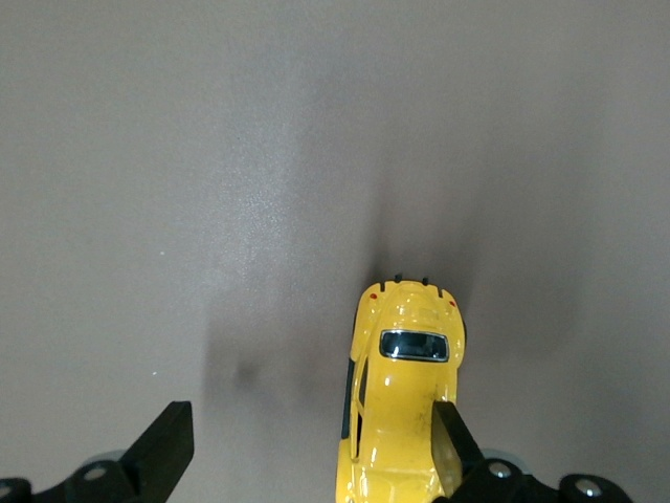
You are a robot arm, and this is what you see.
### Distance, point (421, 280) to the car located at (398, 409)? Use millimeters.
Around 58 millimeters.

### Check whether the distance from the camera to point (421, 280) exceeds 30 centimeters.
No.

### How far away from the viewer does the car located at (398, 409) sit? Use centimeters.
Around 15.1 centimeters.

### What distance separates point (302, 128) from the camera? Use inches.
Around 7.0 inches.

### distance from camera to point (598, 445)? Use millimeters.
Around 187 millimeters.

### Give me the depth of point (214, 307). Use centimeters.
Around 18.6 centimeters.

